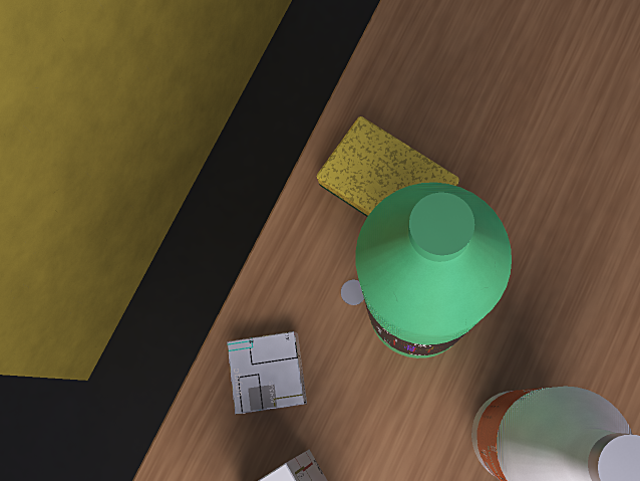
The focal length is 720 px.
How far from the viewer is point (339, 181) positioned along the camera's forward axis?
64.1 cm

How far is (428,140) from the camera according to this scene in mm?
668

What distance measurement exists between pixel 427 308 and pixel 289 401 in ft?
0.84

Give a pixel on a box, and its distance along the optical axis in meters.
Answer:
(266,373), 0.612 meters

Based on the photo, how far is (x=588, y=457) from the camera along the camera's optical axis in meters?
0.33

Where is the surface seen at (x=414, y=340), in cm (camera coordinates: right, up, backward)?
(6.0, -6.4, -45.7)

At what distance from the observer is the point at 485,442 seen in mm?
518

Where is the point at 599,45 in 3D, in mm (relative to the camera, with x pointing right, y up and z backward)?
(260, 181, -671)

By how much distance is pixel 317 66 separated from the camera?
4.497ft

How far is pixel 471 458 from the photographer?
0.60m

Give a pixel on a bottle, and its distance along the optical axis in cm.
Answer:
(567, 452), 36.8 cm

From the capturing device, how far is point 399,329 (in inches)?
16.62

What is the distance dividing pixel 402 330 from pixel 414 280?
0.195ft

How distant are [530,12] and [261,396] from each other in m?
0.43

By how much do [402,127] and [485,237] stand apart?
317 millimetres

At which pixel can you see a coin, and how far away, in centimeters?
(352, 292), 64.2 centimeters

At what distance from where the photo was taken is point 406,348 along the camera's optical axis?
541 mm
